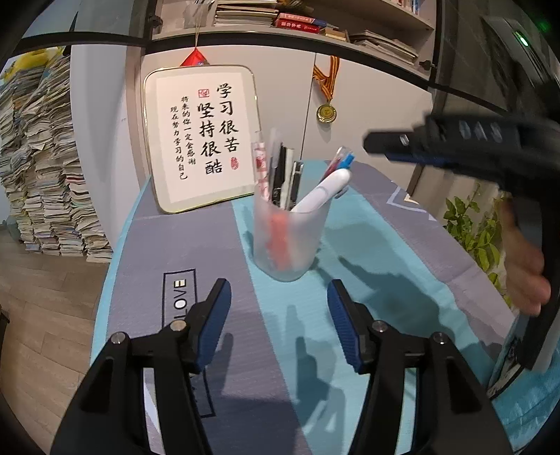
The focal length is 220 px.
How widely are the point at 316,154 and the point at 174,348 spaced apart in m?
0.724

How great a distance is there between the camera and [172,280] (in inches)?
8.49

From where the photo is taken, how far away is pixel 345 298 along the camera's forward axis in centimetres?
9.7

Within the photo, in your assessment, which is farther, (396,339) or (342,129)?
(342,129)

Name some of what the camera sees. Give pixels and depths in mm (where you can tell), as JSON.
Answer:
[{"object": "frosted translucent pen cup", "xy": [290, 239], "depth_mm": 196}, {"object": "green plant", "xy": [475, 228]}, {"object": "framed calligraphy board", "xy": [203, 136], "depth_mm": 304}, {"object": "fat white marker", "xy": [323, 191], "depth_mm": 179}, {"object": "gold medal", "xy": [327, 112], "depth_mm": 597}]

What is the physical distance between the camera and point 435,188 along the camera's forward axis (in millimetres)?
788

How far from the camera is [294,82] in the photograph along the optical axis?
0.537 metres

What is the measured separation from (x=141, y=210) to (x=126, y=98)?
398mm

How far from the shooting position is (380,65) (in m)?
0.530

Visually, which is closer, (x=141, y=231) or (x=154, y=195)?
(x=141, y=231)

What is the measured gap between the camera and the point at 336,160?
0.637 feet

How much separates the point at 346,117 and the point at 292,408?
2.454 feet

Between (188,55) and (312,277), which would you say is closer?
(312,277)

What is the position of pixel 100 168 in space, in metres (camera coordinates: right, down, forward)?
(-0.583, -0.192, 0.502)

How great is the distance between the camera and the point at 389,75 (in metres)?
0.539

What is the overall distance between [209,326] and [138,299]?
166 mm

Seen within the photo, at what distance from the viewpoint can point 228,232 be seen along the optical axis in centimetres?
29.0

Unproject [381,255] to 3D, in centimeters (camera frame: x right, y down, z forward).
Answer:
(14.5, 4.0, 28.3)
